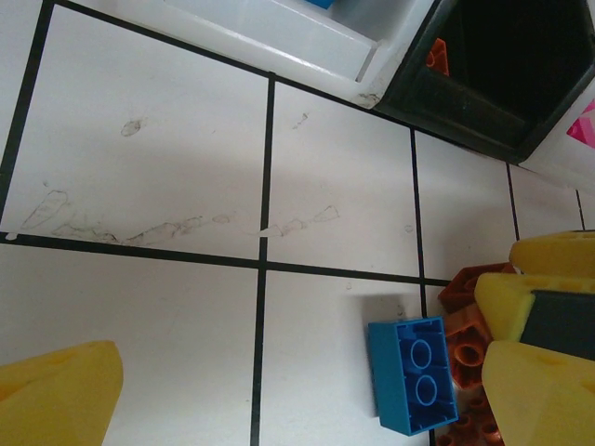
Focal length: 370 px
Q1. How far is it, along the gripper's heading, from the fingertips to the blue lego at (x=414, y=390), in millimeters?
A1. Roughly 46 mm

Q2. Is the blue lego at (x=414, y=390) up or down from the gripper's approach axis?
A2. Down

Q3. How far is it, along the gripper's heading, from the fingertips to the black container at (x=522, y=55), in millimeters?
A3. Roughly 197 mm

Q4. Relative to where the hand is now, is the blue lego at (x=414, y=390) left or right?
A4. Right

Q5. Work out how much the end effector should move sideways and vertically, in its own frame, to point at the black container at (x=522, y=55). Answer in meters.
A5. Right: 0.147 m and up: 0.066 m

